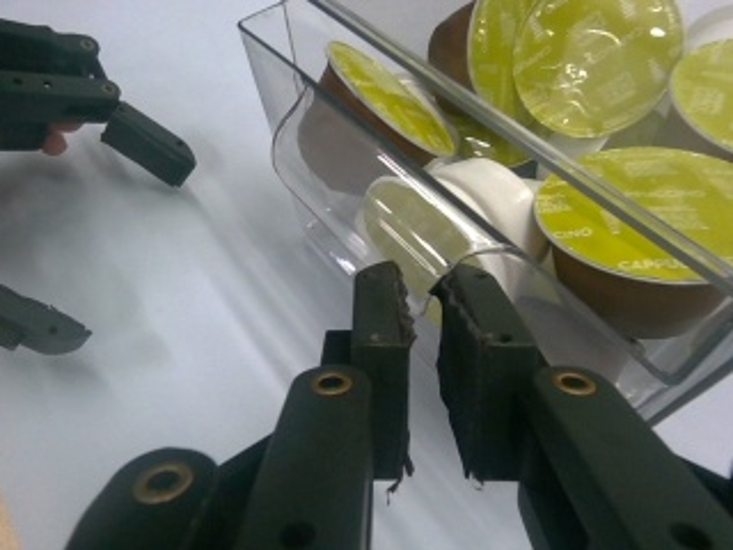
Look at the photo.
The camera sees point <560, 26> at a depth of 17.0cm.
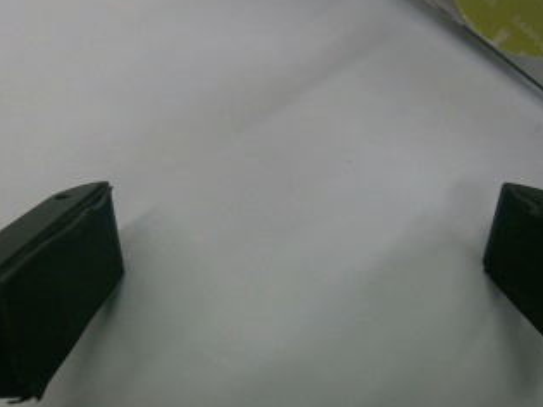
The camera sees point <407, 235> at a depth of 9.7cm.
